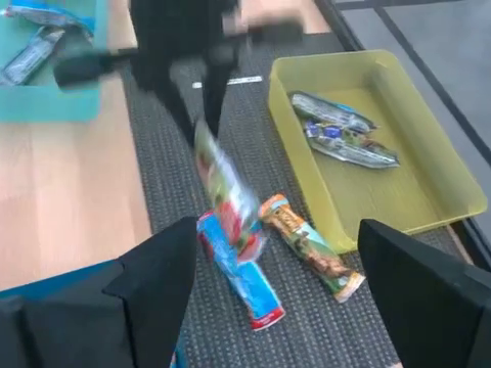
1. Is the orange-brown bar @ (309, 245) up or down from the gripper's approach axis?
Move the gripper down.
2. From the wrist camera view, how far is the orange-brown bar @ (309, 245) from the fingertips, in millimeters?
The orange-brown bar @ (309, 245) is 260 millimeters away.
